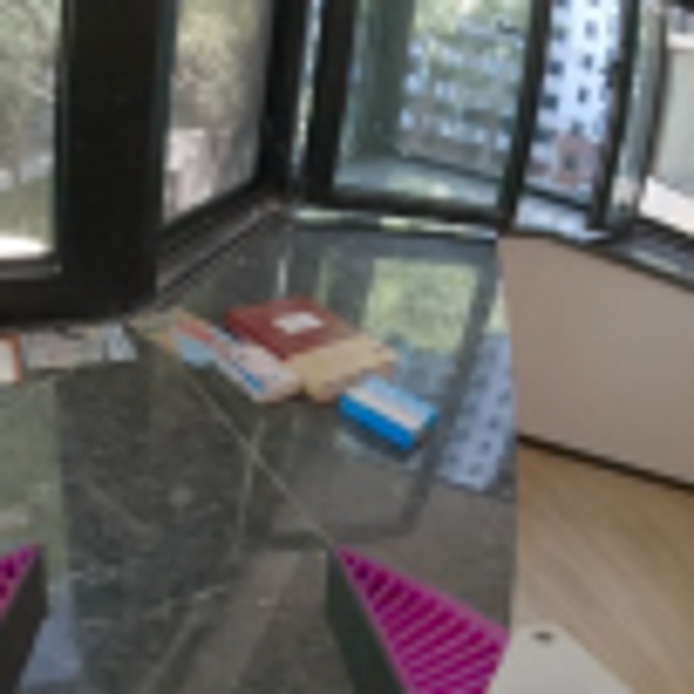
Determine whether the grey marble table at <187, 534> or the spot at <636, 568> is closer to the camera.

The grey marble table at <187, 534>.

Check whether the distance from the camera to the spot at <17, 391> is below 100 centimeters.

Yes.

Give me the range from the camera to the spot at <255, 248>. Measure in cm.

119.1 centimeters.

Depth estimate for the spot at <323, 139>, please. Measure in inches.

54.9 inches.

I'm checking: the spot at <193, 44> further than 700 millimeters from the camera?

Yes.

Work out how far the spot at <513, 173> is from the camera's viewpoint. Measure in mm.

1646 millimeters.

